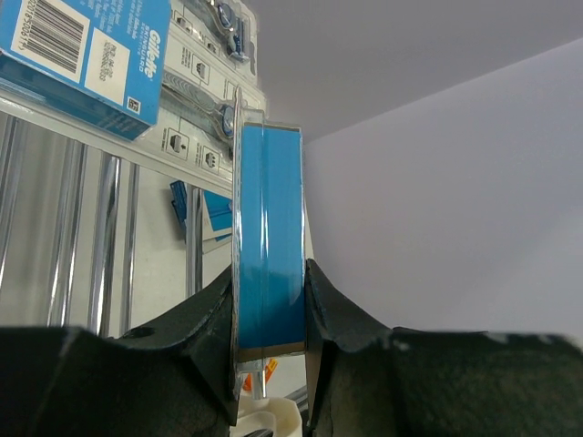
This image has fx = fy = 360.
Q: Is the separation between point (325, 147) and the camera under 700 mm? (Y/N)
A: N.
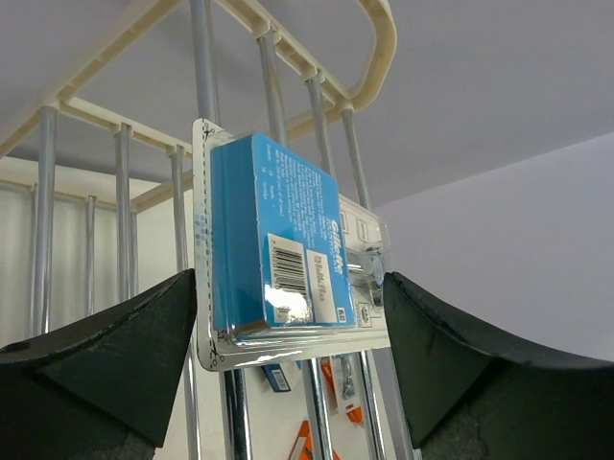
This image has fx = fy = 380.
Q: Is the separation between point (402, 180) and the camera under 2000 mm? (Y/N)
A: Y.
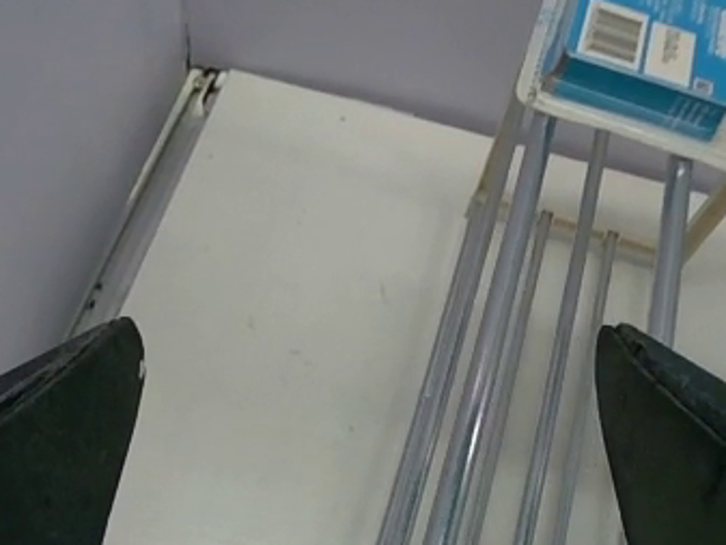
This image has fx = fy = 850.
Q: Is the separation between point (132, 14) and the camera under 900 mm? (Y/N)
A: Y.
